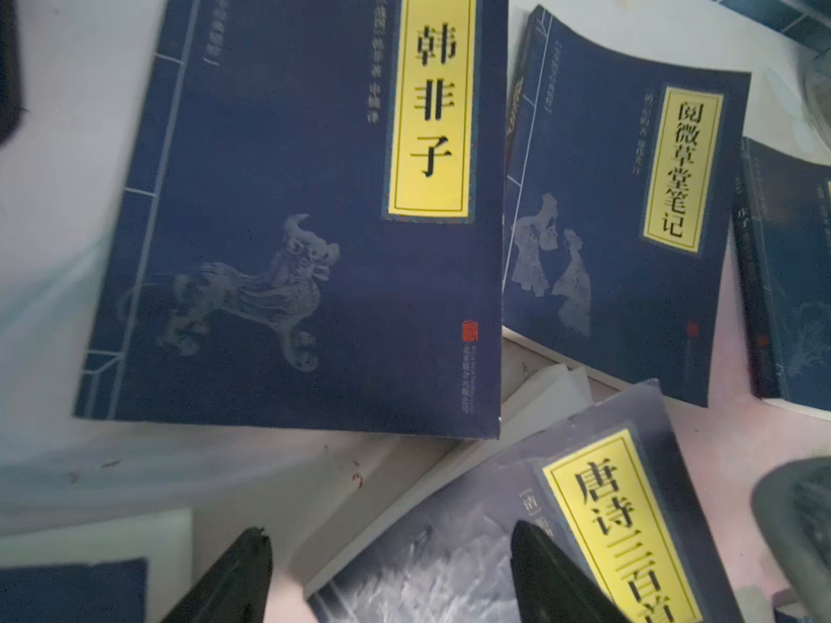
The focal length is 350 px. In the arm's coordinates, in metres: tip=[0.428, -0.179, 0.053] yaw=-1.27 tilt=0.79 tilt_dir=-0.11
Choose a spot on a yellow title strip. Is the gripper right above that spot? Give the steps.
Yellow title strip: pixel (620, 533)
Where the gripper would land: (356, 506)
Offset right in the picture: about 0.088 m
Offset up in the picture: about -0.010 m
Picture right, in the arm's axes = (cos(yaw), sin(yaw)) = (cos(-1.27), sin(-1.27)) = (0.296, -0.955)
Picture up, in the arm's axes = (-sin(yaw), cos(yaw)) = (0.955, 0.296)
Move = offset right * picture right + offset up * picture up = 0.088 * (0.296, -0.955) + (-0.010) * (0.955, 0.296) = (0.016, -0.087) m
Target = tip + move = (0.428, -0.179) + (0.016, -0.087) = (0.444, -0.266) m
Distance to move = sqrt(0.016^2 + (-0.087)^2) = 0.088 m
Lined up (within 0.02 m)? 0.088 >= 0.02, so no
